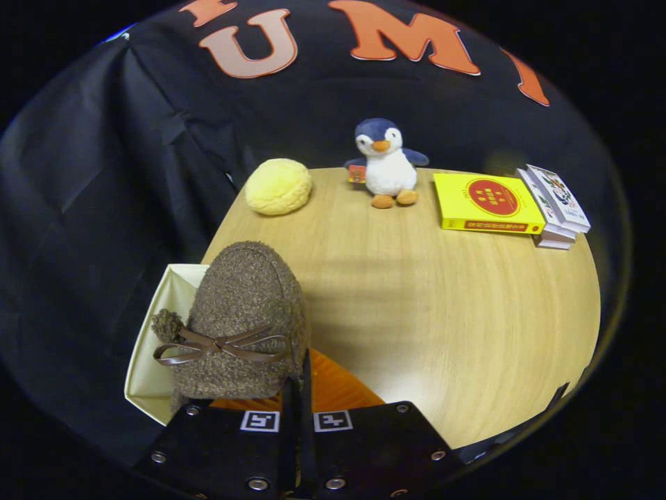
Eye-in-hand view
Has the fuzzy brown shoe at pixel (244,313) got more than 3 inches of space between it and the camera? Write 1 for yes and 0 for no. -> 1
Range to the storage box at pixel (146,351) (inches)? No need to be exact. Just the number. -> 8
Tell me how far into the scene pixel (159,121) sits, measured from the camera. [inches] No need to be exact. Just the number. -> 20
depth from camera for the orange lid at pixel (338,389)
[inches] No need to be exact. Just the number. -> 3
Tell me the distance between the camera and pixel (405,279). [inches] No need to be exact. Just the number. -> 16
Ranking pixel (337,204) and pixel (433,273) by distance from the camera, which comes out farther? -> pixel (337,204)
